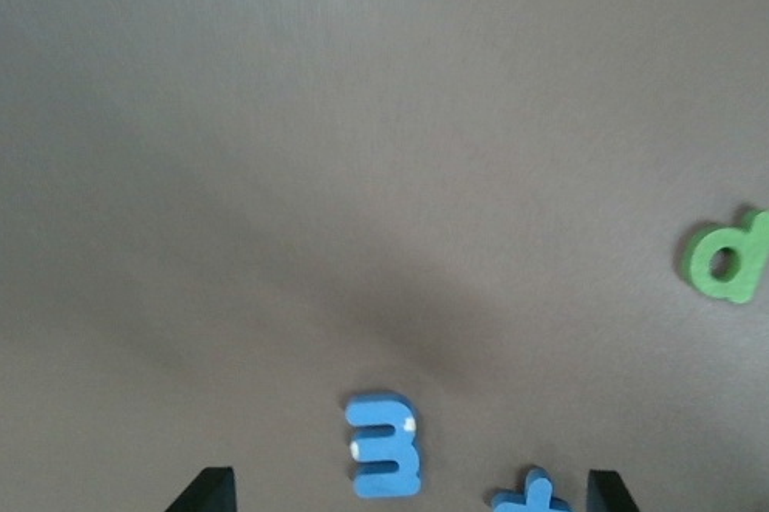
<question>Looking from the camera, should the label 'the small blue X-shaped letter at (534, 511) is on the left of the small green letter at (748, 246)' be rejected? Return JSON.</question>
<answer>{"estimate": "no"}</answer>
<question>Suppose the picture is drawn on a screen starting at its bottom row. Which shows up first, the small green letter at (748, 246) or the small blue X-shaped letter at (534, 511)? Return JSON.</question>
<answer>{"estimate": "the small blue X-shaped letter"}</answer>
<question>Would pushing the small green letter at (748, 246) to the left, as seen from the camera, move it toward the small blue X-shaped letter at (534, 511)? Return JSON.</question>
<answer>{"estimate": "yes"}</answer>
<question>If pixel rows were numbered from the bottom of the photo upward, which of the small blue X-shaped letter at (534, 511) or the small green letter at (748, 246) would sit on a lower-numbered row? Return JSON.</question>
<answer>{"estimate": "the small blue X-shaped letter"}</answer>
